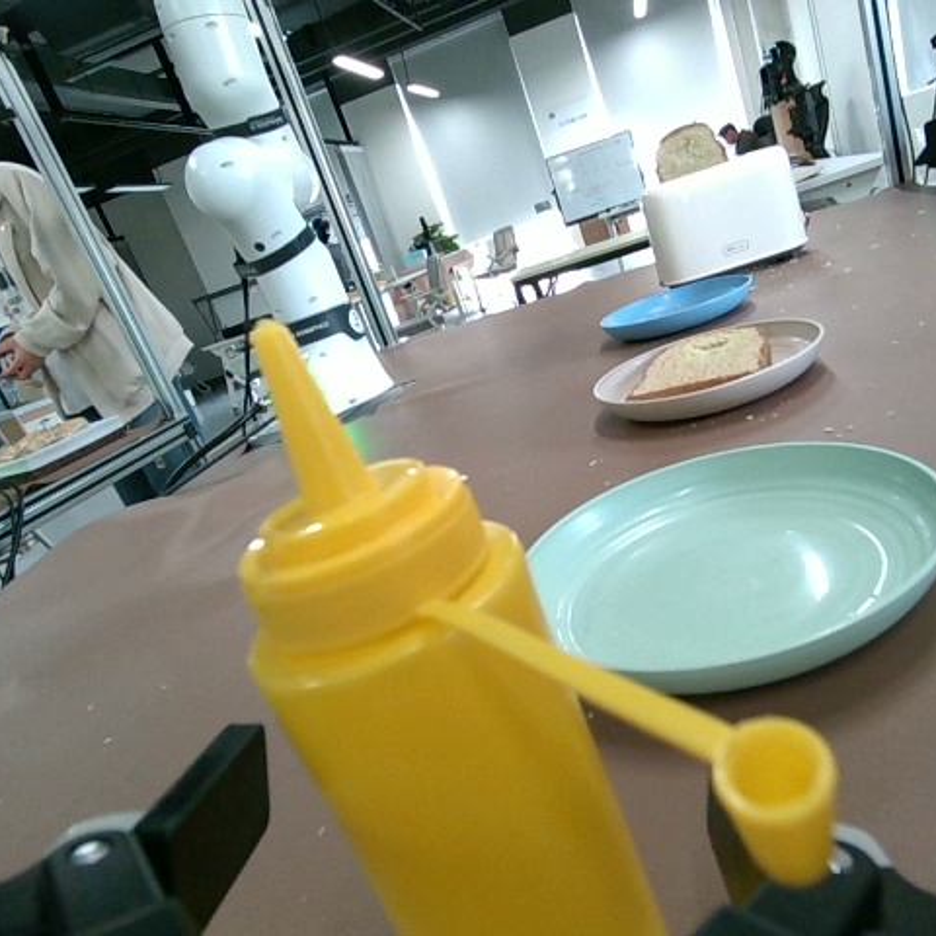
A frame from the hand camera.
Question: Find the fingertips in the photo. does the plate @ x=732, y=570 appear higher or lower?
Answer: higher

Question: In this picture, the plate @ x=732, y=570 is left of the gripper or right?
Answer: right

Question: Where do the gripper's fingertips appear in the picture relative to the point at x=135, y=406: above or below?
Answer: below

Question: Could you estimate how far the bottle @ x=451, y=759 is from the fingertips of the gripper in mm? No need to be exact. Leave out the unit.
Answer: 56

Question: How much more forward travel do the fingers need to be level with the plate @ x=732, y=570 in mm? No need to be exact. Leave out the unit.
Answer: 191

